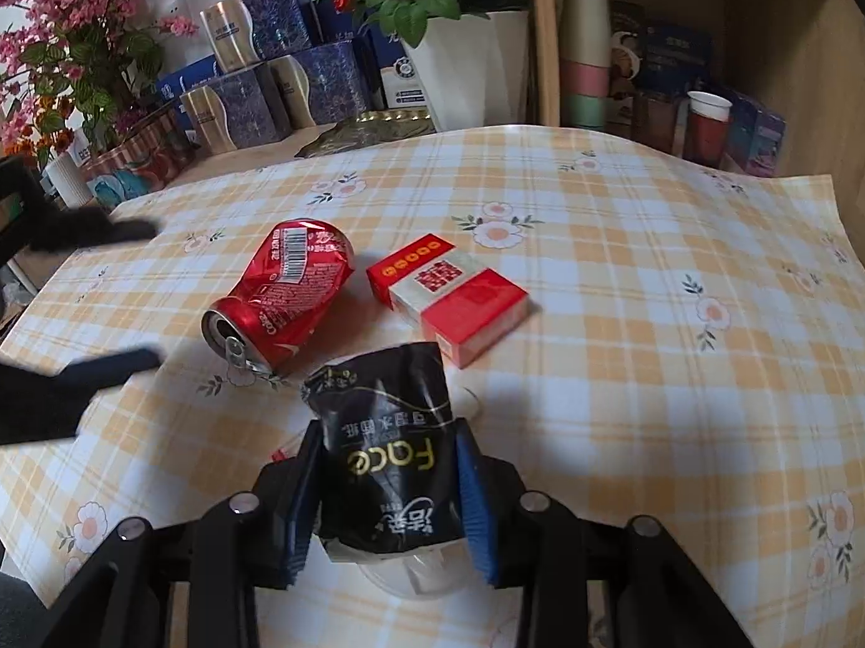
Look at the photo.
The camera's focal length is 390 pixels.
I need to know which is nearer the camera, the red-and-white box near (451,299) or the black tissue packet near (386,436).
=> the black tissue packet
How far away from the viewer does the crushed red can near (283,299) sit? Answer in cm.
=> 20.7 cm
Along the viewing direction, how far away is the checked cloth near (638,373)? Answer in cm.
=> 18.2 cm
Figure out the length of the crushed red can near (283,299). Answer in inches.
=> 4.2 in
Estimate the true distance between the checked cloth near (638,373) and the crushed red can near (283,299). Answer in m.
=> 0.205 m
